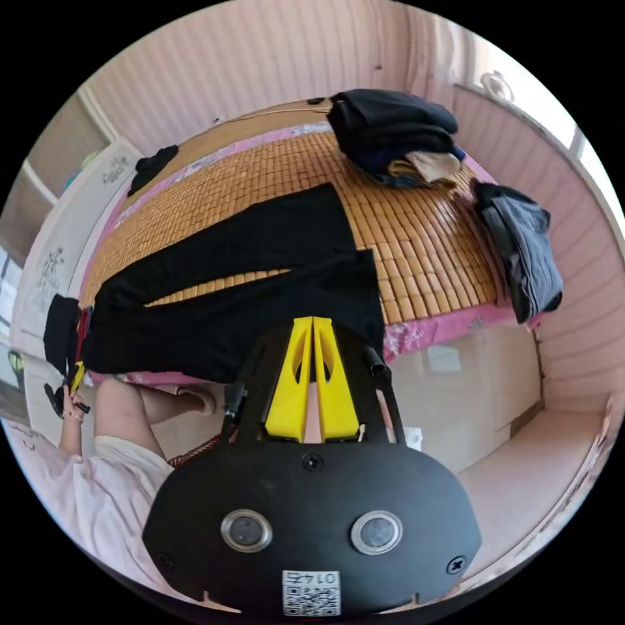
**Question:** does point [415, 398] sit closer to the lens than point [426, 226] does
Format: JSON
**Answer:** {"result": false}

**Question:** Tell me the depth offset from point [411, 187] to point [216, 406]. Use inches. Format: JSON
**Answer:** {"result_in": 18.4}

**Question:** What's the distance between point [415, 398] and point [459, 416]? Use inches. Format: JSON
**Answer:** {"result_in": 11.9}

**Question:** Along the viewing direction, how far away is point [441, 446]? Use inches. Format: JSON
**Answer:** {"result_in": 25.8}

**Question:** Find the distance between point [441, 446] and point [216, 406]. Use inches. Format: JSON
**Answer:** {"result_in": 47.2}

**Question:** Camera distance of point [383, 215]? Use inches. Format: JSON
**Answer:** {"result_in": 14.5}

